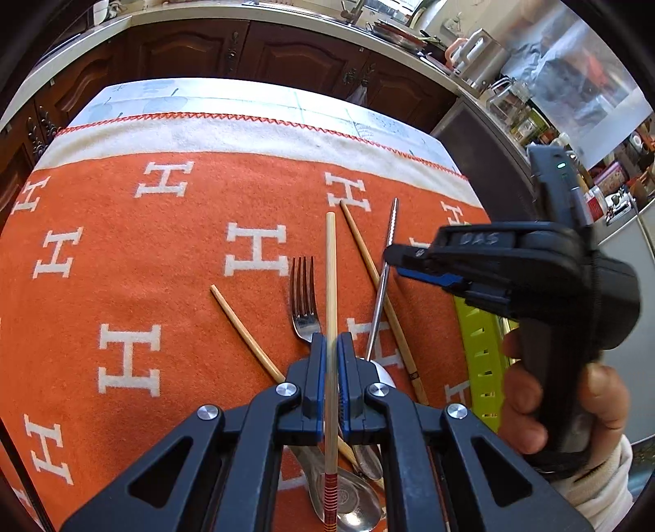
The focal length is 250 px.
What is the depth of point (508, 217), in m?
0.574
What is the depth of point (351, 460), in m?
0.131
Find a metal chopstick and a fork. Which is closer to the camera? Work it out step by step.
Metal chopstick: pixel (391, 229), depth ≈ 23.8 cm
Fork: pixel (303, 298), depth ≈ 17.5 cm
Depths: 17.5 < 23.8
Closer: fork
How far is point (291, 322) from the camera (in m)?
0.166
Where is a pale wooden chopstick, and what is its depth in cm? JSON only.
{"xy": [331, 266], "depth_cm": 13.4}
